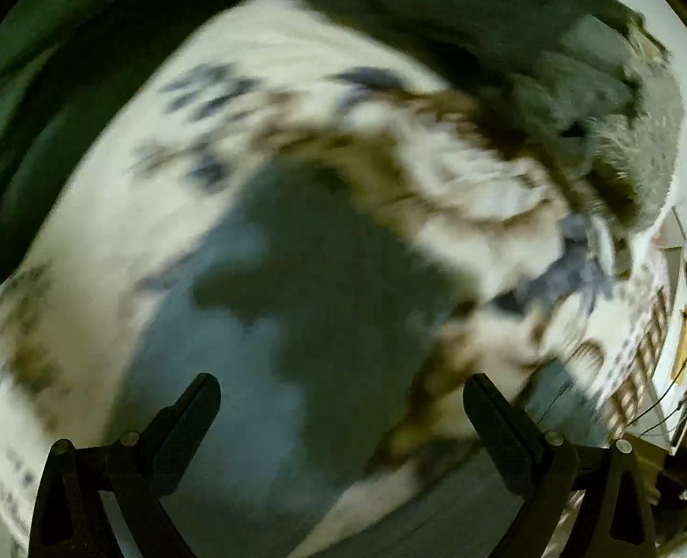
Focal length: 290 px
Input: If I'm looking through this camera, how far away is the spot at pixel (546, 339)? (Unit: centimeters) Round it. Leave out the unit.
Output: 17
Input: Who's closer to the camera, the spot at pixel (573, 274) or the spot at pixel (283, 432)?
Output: spot at pixel (283, 432)
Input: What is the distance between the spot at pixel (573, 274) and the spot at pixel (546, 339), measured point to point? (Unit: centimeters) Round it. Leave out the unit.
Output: 6
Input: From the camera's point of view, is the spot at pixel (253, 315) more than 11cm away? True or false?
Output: true
